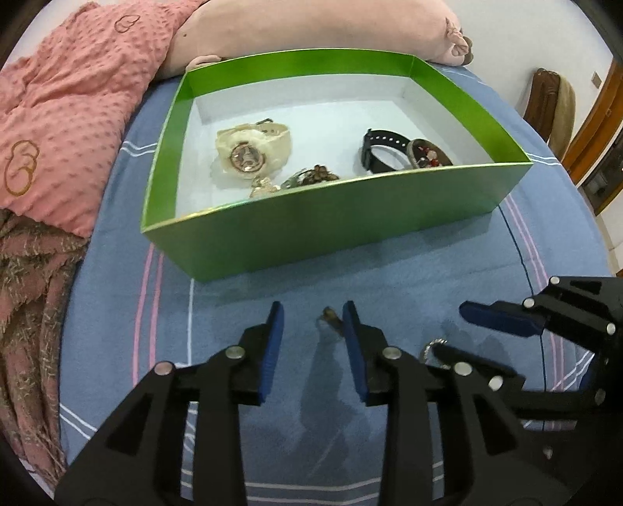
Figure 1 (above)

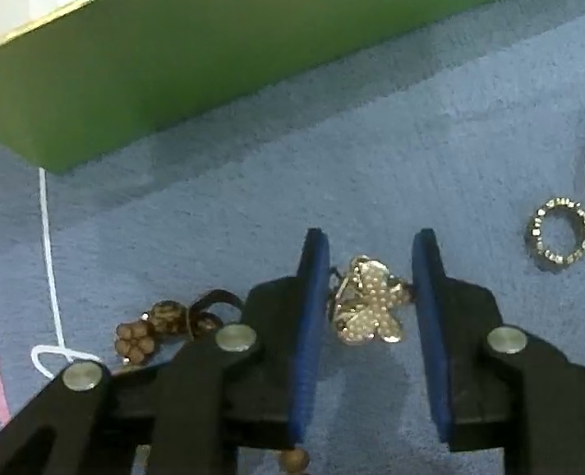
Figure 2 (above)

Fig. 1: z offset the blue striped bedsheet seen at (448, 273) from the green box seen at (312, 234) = 2.6 cm
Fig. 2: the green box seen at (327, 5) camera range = 12.9 cm
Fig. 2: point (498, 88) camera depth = 15.9 cm
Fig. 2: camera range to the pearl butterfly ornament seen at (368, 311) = 12.0 cm
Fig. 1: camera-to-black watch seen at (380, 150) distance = 21.5 cm
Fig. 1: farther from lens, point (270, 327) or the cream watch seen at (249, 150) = the cream watch seen at (249, 150)
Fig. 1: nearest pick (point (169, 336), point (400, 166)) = point (169, 336)
